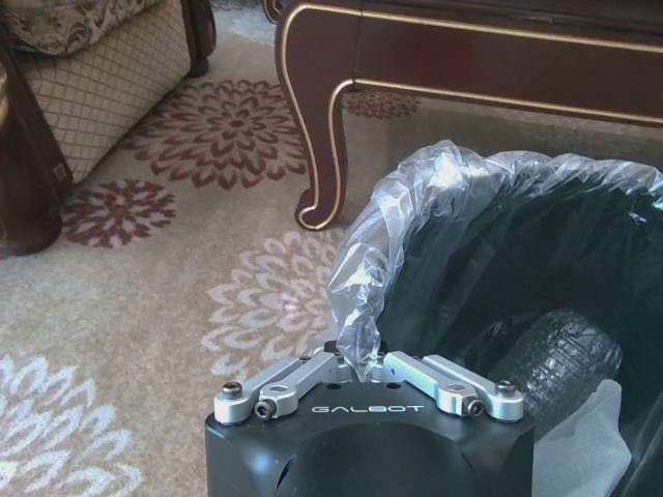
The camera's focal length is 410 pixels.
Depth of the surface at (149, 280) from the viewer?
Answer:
The depth is 0.711 metres.
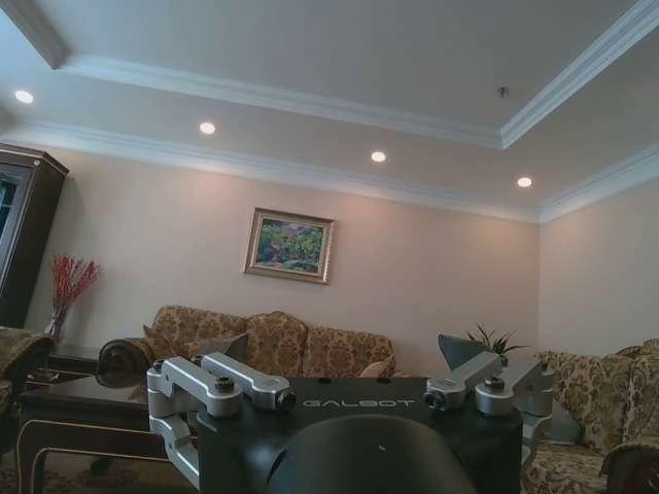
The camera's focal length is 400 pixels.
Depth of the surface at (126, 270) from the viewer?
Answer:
The depth is 3.632 metres.
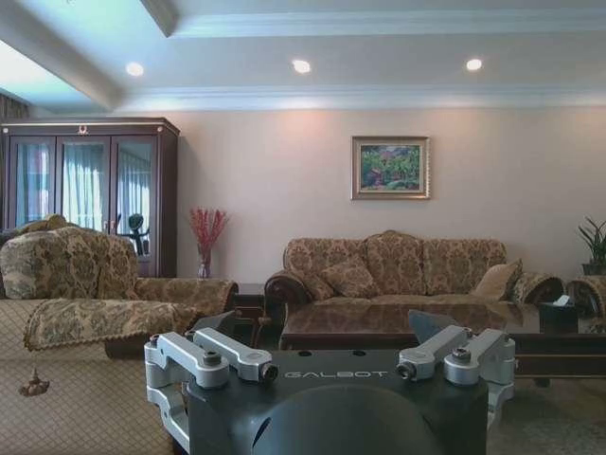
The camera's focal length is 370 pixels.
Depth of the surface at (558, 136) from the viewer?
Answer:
The depth is 3.741 metres.
